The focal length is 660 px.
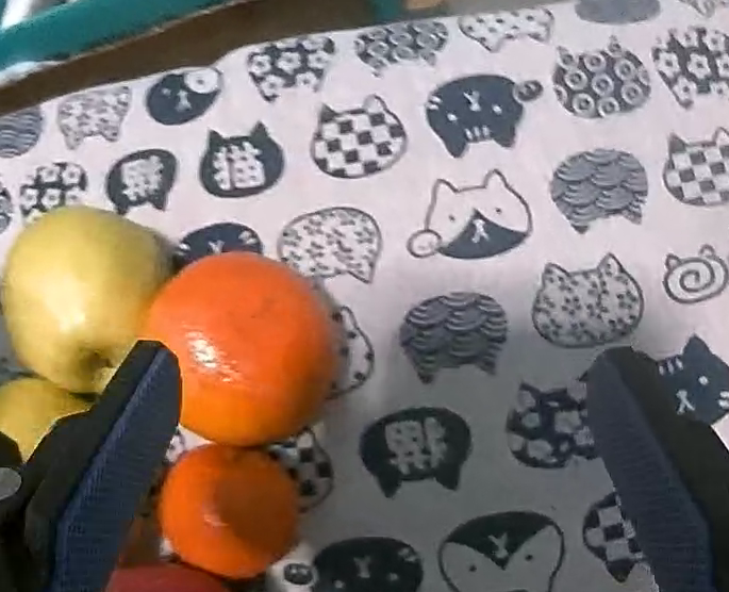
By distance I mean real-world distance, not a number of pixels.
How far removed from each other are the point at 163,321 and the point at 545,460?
5.48 inches

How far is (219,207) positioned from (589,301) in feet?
0.518

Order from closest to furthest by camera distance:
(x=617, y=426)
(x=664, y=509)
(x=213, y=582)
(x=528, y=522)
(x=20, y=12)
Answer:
1. (x=664, y=509)
2. (x=617, y=426)
3. (x=213, y=582)
4. (x=528, y=522)
5. (x=20, y=12)

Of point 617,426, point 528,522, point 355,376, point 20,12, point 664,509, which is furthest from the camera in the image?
point 20,12

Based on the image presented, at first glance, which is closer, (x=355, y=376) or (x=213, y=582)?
(x=213, y=582)

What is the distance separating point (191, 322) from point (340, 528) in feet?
0.297

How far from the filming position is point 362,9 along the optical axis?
44.4 centimetres

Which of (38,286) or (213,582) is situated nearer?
(213,582)

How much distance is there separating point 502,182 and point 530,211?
0.054ft

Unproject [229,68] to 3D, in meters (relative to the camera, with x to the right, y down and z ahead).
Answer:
(-0.063, -0.103, 0.286)

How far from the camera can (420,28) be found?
0.276m

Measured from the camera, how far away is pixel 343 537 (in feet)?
0.743

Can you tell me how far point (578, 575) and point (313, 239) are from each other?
16.6cm

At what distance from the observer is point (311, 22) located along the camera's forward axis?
445 mm

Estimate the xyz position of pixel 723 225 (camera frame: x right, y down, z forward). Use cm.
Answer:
(14.0, -2.3, 22.9)

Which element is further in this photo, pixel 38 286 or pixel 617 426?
pixel 38 286

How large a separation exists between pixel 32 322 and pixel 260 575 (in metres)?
0.122

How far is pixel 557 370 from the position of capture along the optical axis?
23.3 cm

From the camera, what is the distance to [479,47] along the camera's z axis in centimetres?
26.2

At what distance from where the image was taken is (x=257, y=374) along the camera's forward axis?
206 millimetres

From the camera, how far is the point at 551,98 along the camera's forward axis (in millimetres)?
253

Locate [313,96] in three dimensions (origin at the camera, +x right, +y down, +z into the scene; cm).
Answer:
(-2.2, -8.6, 27.4)

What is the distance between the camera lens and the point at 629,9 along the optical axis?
25.5cm
